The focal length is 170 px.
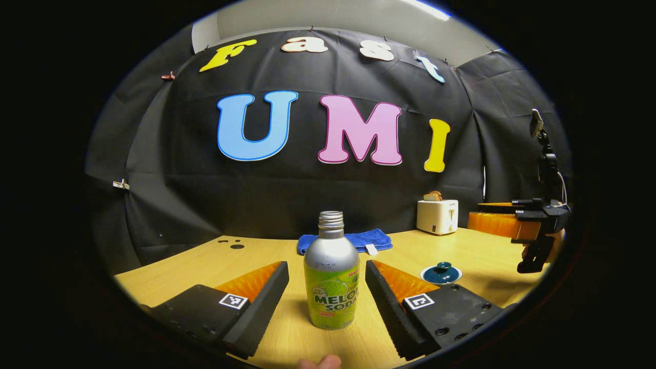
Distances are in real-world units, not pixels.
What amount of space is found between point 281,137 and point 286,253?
1.311 feet

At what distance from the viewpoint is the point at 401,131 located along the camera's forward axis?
589 millimetres

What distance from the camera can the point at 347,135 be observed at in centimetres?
51.2

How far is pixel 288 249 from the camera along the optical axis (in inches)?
17.45

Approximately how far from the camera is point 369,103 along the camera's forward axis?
0.527m

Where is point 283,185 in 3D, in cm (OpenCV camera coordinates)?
(-13.8, -0.7, 50.9)

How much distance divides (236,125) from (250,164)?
175mm

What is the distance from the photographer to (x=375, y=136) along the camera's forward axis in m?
0.537

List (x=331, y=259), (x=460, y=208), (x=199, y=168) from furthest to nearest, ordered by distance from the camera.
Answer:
(x=460, y=208) > (x=199, y=168) > (x=331, y=259)

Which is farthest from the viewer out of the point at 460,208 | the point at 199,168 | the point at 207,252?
the point at 460,208

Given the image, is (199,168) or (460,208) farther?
(460,208)

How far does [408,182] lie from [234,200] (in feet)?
2.134

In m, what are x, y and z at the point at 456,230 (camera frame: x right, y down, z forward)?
(0.594, 0.224, 0.556)

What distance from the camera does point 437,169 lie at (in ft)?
2.057

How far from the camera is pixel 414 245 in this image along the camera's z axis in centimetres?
44.5

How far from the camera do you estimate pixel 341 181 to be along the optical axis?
53.7 cm

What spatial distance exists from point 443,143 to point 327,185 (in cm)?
62.2

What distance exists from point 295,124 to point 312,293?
0.514 meters

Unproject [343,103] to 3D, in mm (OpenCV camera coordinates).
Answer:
(59, -338, 509)

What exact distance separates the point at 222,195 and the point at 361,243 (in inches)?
19.63

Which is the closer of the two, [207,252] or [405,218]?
[207,252]

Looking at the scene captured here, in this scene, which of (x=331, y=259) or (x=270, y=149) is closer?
(x=331, y=259)

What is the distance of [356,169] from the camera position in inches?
21.34
